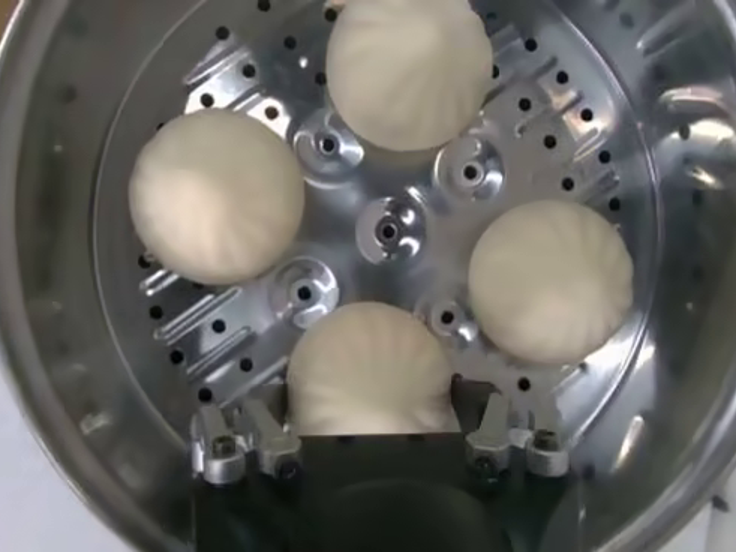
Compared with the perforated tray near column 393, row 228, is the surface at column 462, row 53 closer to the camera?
yep
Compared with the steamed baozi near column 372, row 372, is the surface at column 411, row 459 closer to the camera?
yep
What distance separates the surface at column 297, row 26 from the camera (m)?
0.244 meters
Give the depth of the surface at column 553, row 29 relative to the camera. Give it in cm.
25.2 centimeters
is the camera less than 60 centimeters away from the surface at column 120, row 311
yep
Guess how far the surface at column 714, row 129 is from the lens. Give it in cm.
20.9 centimeters
